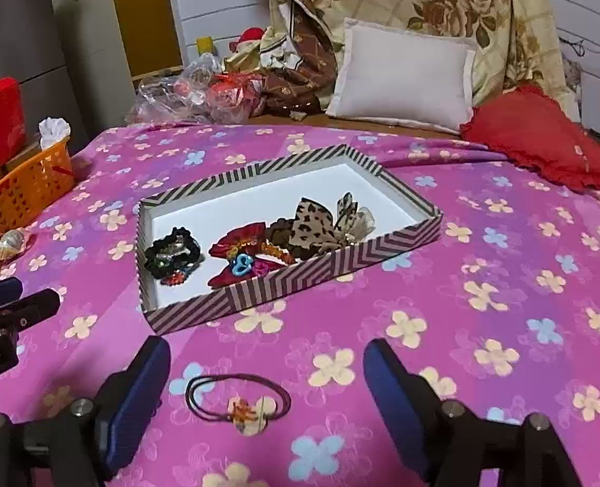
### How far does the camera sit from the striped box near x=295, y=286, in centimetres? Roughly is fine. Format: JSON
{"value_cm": 31}

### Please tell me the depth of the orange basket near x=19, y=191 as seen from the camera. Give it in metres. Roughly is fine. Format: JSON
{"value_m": 0.46}

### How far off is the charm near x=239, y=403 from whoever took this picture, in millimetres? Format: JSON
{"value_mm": 218}

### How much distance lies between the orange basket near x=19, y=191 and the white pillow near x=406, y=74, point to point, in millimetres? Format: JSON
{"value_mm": 976}

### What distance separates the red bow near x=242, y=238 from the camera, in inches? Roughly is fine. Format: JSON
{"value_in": 14}

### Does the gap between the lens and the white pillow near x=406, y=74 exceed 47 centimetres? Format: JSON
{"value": true}

